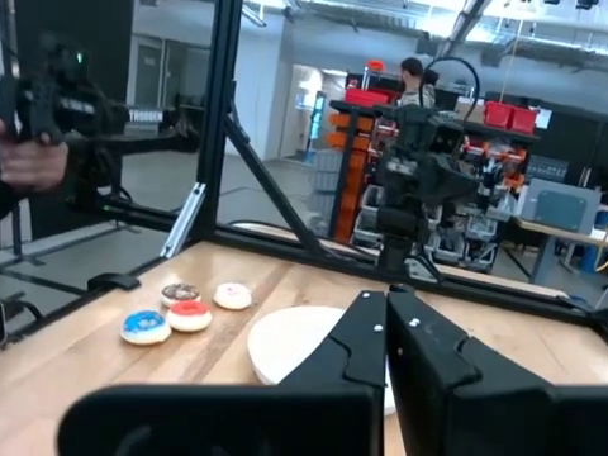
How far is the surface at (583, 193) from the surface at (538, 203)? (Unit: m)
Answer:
0.21
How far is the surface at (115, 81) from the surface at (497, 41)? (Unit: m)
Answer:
3.61
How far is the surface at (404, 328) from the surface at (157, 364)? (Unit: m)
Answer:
0.39
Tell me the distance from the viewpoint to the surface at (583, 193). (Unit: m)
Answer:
1.96
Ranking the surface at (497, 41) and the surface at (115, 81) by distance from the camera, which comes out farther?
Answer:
surface at (497, 41)
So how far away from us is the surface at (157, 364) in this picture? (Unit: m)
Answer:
0.42
